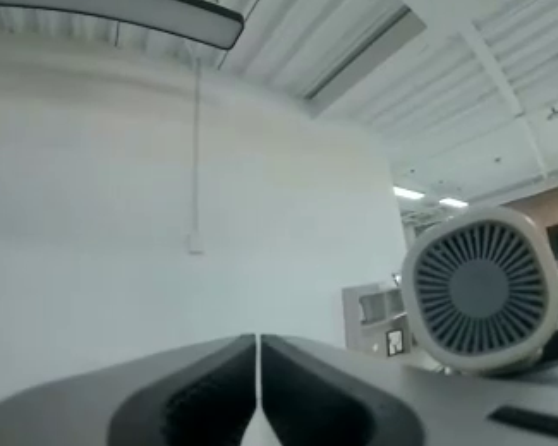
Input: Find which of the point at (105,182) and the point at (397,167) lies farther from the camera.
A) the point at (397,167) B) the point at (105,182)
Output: A) the point at (397,167)
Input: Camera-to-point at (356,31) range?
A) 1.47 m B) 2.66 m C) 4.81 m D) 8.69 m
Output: A) 1.47 m
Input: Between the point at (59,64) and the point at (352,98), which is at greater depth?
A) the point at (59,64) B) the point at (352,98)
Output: B) the point at (352,98)
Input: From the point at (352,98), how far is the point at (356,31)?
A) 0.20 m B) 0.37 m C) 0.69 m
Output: C) 0.69 m
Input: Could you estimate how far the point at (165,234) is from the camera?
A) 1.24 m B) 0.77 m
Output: A) 1.24 m
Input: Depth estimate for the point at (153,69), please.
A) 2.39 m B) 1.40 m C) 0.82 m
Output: B) 1.40 m
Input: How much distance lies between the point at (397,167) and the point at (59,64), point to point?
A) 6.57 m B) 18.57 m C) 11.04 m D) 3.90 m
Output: D) 3.90 m
